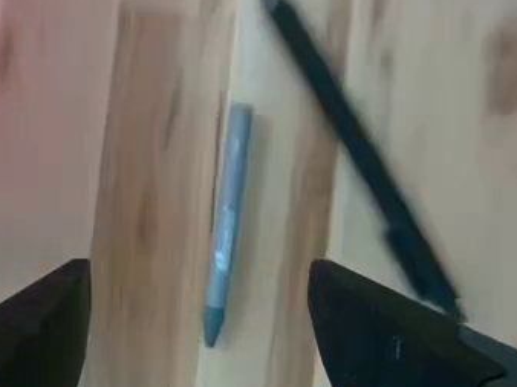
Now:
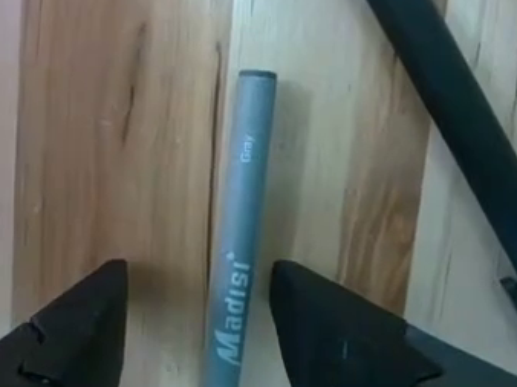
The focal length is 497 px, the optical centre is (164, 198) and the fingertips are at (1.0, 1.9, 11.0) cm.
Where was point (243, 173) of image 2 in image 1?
[235, 159]
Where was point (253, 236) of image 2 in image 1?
[239, 196]
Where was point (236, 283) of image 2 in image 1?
[228, 221]
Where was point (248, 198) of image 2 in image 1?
[237, 171]
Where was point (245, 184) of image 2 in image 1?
[236, 165]
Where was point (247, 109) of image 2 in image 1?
[237, 123]
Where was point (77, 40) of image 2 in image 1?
[141, 92]
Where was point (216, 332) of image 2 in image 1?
[216, 253]
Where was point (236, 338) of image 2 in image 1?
[228, 257]
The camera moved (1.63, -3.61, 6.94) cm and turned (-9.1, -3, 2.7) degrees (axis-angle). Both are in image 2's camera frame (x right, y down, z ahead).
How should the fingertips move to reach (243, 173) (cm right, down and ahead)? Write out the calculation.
Same point in image 1: (235, 159)
Lens distortion: small
Corrected for the turn = (235, 159) rotated by (9.1, 3, -2.7) degrees = (260, 73)
Parallax in y = 73 - 173 = -100 px
Pixels from centre = 73 - 198 = -125 px
Depth = (focal length * move down - pixels from centre * move ahead) / parallax = (497 * (-3.61) - (-125) * 6.94) / (-100) = (-1794.17 - (-867.5)) / (-100) = -926.67 / (-100) = 9.3 cm
Right of the camera = (x - centre x) * depth / focal length = (243 - 164) * 9.3 / 497 = 1.5 cm
Down from the camera = (y - centre y) * depth / focal length = (173 - 198) * 9.3 / 497 = -0.5 cm
From the fingertips = (right, down, depth) - fingertips = (1.5, -0.5, 9.3) - (1.0, 1.9, 11.0) = (0.5, -2.4, -1.7) cm
Between the fingers? no
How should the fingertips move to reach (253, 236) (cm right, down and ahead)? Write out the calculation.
Same point in image 1: (239, 196)
Lens distortion: small
Corrected for the turn = (239, 196) rotated by (9.1, 3, -2.7) degrees = (265, 112)
Parallax in y = 112 - 236 = -124 px
Pixels from centre = 112 - 198 = -86 px
Depth = (focal length * move down - pixels from centre * move ahead) / parallax = (497 * (-3.61) - (-86) * 6.94) / (-124) = (-1794.17 - (-596.84)) / (-124) = -1197.33 / (-124) = 9.7 cm
Right of the camera = (x - centre x) * depth / focal length = (253 - 164) * 9.7 / 497 = 1.7 cm
Down from the camera = (y - centre y) * depth / focal length = (236 - 198) * 9.7 / 497 = 0.7 cm
From the fingertips = (right, down, depth) - fingertips = (1.7, 0.7, 9.7) - (1.0, 1.9, 11.0) = (0.7, -1.2, -1.3) cm
Between the fingers? maybe
